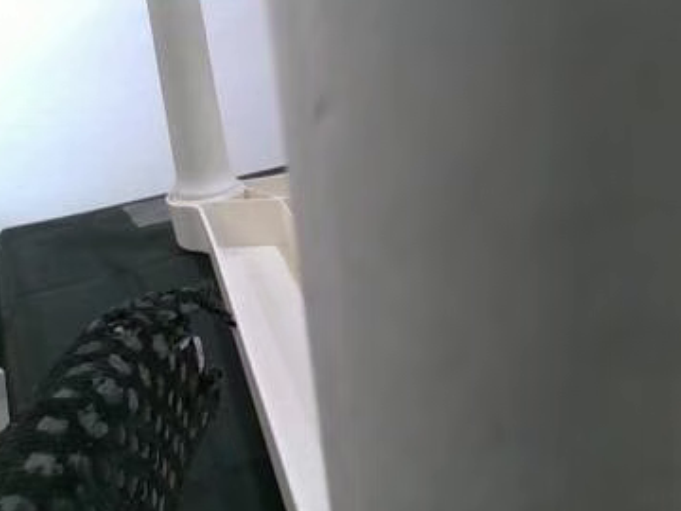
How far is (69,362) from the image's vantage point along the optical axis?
7.5 cm

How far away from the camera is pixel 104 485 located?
66 millimetres

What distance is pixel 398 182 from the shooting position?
1.84 inches

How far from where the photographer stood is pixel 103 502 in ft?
0.21

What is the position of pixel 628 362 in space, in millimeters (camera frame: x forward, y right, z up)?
(46, 18, -7)

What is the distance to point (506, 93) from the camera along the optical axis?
0.04 metres

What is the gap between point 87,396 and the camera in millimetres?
70

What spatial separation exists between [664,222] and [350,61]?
20 millimetres

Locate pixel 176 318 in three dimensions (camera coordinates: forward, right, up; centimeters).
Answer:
(8.6, -1.8, -0.7)

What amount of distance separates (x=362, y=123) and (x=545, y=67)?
12mm

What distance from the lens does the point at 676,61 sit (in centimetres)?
3.8

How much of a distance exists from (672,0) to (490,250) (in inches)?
0.64

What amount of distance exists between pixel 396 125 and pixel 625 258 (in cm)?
1.5

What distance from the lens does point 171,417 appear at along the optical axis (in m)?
0.08

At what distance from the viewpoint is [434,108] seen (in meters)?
0.04

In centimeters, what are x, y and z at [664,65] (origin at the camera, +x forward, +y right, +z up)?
(3.8, 1.6, 1.0)
